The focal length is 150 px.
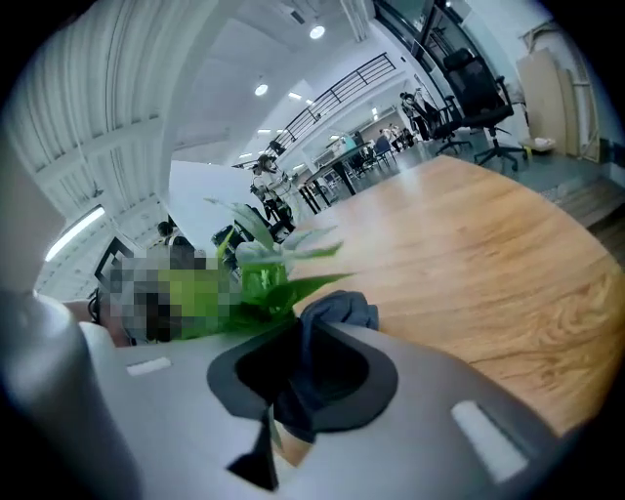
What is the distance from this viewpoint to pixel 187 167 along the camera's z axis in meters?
2.965

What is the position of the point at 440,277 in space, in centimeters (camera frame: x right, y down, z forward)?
(19.0, 4.5, 17.2)

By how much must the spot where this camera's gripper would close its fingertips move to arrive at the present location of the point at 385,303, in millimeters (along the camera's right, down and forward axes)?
(122, 33, 98)

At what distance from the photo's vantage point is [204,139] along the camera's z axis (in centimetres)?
498.6

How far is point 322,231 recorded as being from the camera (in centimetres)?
62.6

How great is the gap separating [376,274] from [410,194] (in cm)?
36.3

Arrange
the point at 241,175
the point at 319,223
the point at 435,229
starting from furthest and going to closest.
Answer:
the point at 241,175, the point at 319,223, the point at 435,229

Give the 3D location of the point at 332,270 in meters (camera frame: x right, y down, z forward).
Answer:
(0.057, 0.059, 0.369)

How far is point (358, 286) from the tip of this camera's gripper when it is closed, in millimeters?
191

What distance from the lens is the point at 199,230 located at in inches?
104.68

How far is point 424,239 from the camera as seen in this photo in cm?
25.1

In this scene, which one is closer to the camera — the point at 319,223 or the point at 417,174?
the point at 417,174

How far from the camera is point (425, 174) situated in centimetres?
49.0

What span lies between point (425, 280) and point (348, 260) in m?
0.195

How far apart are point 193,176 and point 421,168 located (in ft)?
14.712

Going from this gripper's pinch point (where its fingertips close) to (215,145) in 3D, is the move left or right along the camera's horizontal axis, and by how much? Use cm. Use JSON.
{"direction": "left", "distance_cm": 468.4}

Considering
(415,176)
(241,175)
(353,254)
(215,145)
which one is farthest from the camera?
(215,145)

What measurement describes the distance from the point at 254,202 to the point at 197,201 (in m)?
1.779

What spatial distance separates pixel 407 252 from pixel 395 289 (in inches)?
3.52

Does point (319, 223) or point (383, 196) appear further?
point (319, 223)

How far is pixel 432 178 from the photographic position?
1.401 ft

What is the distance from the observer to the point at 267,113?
5.498 meters

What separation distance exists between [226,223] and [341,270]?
12.178 feet

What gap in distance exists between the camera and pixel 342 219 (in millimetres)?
650

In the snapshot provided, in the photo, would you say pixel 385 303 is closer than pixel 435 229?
Yes

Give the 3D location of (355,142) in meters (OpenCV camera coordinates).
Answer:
(0.441, -1.004, 1.215)

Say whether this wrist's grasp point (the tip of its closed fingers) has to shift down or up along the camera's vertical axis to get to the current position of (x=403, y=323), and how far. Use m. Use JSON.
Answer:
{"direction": "down", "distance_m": 0.047}
